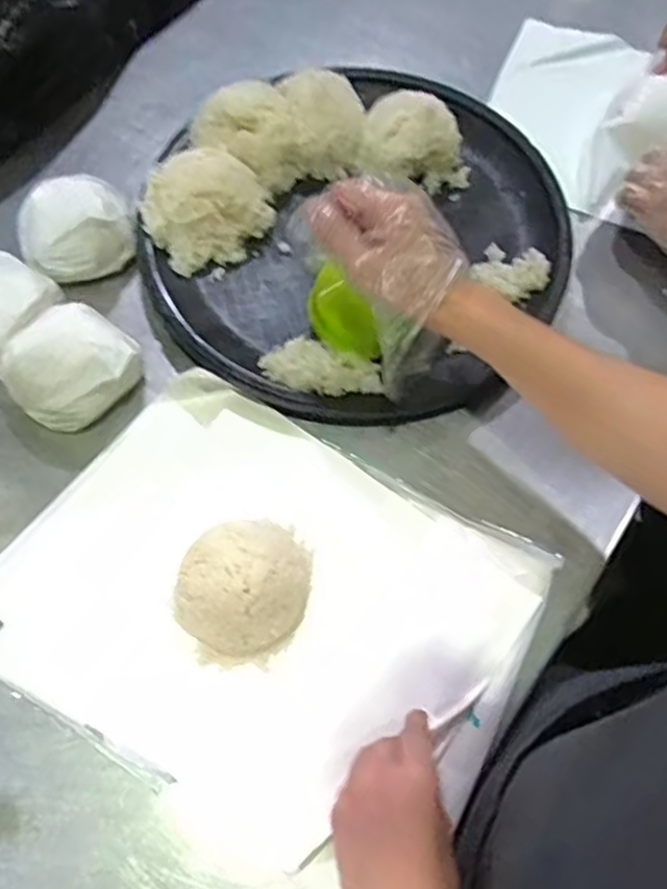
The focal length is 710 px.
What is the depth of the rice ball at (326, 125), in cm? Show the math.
Edges: (309, 68), (344, 176)
Real span ≈ 9.6 cm
Span in pixels = √((344 − 309)² + (176 − 68)²) = 114 px
Distance from the camera = focal length × real span / span in pixels = 710 × 9.6 / 114 = 59.8 cm
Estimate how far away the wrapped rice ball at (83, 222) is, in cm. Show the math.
Edges: (17, 230), (135, 230)
Real span ≈ 9.2 cm
Span in pixels = 135 − 17 = 118 px
Distance from the camera = focal length × real span / span in pixels = 710 × 9.2 / 118 = 55.4 cm
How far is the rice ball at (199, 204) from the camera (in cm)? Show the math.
Edges: (165, 159), (241, 262)
Real span ≈ 10.2 cm
Span in pixels = √((241 − 165)² + (262 − 159)²) = 128 px
Distance from the camera = focal length × real span / span in pixels = 710 × 10.2 / 128 = 56.6 cm
